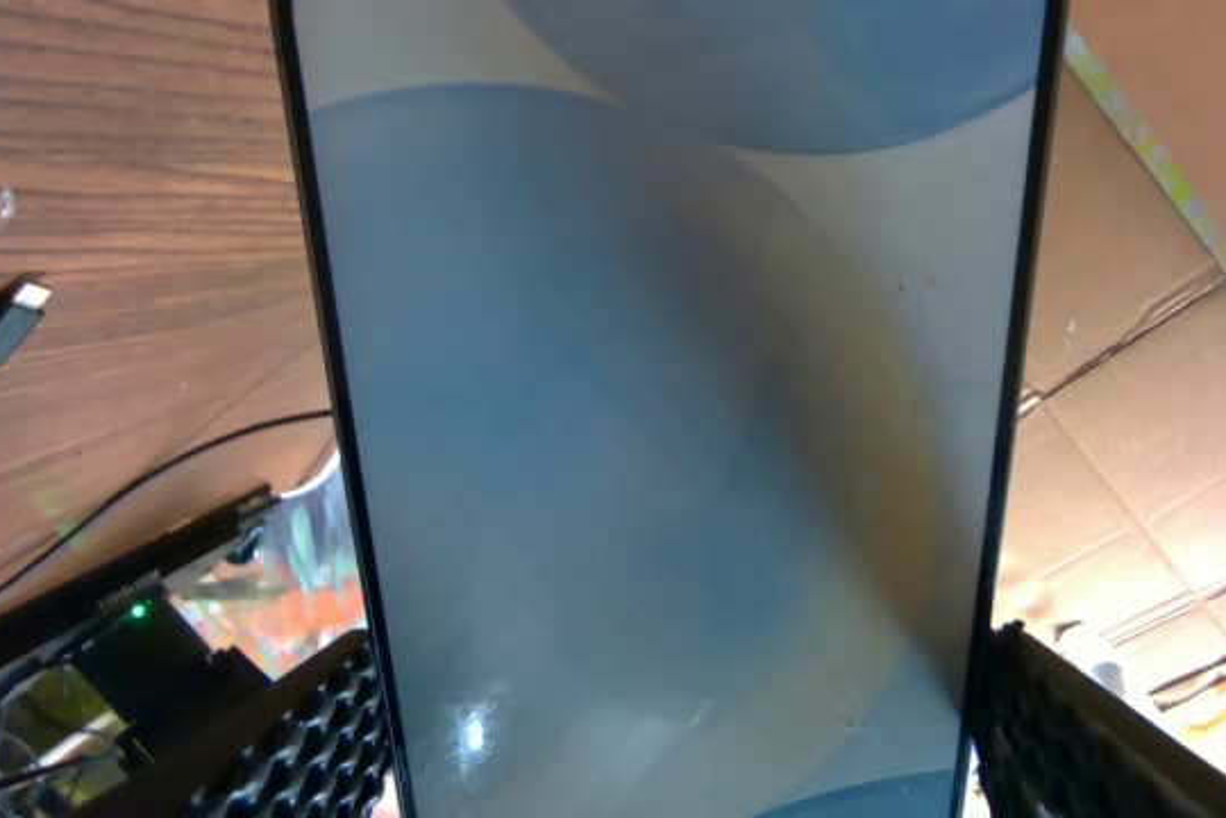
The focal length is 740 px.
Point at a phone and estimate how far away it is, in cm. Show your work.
Pixel: (675, 205)
Edge pixels: (337, 409), (1013, 409)
Apparent size = 1013 - 337 = 676 px
True size ≈ 7.6 cm
Distance = focal length · true size / apparent size = 740 · 7.6 / 676 = 8.3 cm
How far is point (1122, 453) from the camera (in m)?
0.843
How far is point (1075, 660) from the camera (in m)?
0.927
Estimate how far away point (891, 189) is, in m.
0.077
